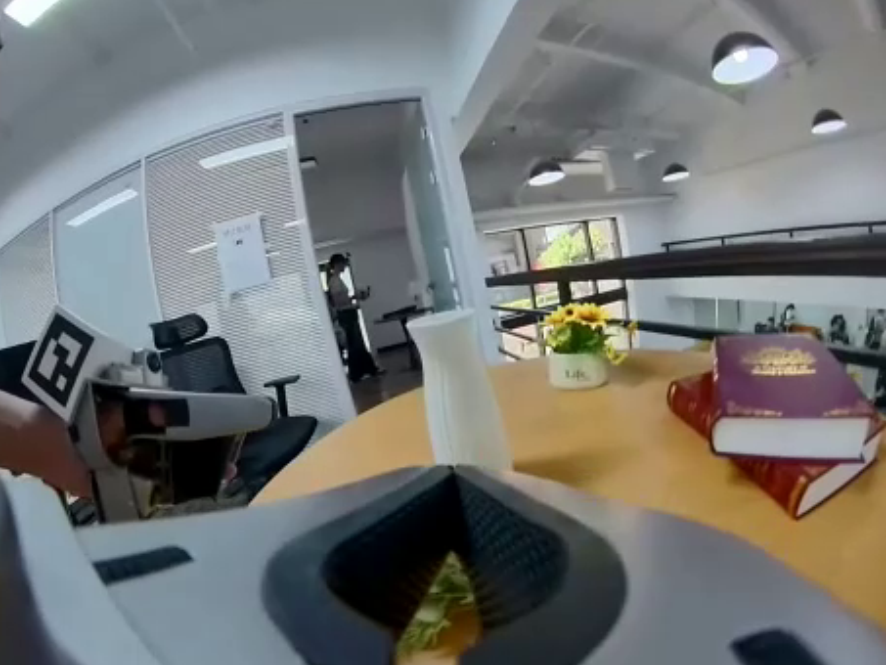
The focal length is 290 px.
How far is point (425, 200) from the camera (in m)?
2.121
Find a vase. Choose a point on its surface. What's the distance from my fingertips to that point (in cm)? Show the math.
Where the fingertips would meet: at (432, 464), depth ≈ 10.7 cm
Vase: at (456, 392), depth ≈ 29.8 cm
Ahead = object depth − fingertip depth = 29.8 − 10.7 = 19.1 cm
Right of the fingertips ≈ 1.3 cm
Down from the fingertips ≈ 1.5 cm
Straight-line distance = √(ahead² + right² + down²) = √(19.1² + 1.3² + 1.5²) = 19.2 cm
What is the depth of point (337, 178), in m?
4.063
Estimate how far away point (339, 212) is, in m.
4.128
